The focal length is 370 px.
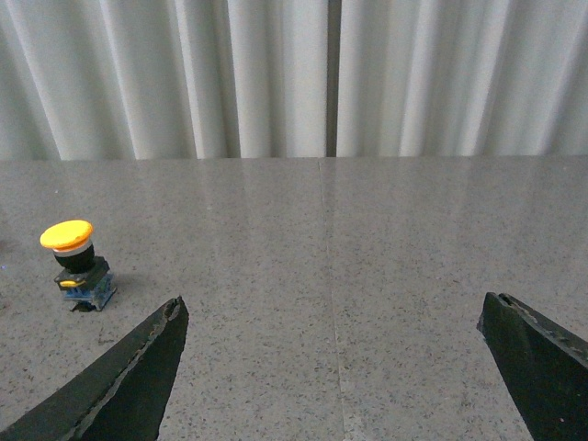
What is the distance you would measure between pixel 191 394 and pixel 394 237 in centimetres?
27.5

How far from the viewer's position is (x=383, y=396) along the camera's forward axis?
0.827 ft

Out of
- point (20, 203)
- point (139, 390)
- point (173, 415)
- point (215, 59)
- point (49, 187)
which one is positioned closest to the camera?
point (139, 390)

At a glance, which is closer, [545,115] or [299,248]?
[299,248]

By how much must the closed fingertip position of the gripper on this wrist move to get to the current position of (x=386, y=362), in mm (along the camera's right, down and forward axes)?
(62, 81, 175)

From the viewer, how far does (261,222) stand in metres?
0.458

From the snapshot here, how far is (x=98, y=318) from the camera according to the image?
32.0 centimetres

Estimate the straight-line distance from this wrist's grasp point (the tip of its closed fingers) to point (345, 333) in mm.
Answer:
213

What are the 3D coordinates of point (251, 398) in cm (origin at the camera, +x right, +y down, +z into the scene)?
(-3.0, 12.0, 25.2)

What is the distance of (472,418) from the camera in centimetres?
23.7

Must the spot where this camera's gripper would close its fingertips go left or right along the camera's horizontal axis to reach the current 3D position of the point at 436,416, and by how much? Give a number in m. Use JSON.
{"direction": "right", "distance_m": 0.086}

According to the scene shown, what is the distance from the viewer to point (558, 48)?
0.582m

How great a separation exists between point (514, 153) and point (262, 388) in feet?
2.145

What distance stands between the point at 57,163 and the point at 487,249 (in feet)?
2.260

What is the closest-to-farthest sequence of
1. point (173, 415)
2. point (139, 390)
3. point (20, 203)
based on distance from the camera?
point (139, 390) → point (173, 415) → point (20, 203)

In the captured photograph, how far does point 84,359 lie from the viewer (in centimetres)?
28.1

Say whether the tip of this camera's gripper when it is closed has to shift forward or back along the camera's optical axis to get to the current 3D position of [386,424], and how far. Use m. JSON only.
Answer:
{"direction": "forward", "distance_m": 0.135}

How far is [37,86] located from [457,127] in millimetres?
733

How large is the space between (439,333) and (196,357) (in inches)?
7.71

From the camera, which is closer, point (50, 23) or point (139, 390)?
point (139, 390)

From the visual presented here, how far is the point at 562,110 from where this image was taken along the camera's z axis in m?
0.634

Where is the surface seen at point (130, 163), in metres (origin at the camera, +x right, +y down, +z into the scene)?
(-0.286, -0.108, 0.636)

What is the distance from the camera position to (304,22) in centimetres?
56.5

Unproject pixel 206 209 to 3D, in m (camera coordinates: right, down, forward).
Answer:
(-0.118, -0.020, 0.492)

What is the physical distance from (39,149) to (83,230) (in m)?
0.528

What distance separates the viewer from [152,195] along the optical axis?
53.3cm

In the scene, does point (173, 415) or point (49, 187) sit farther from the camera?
point (49, 187)
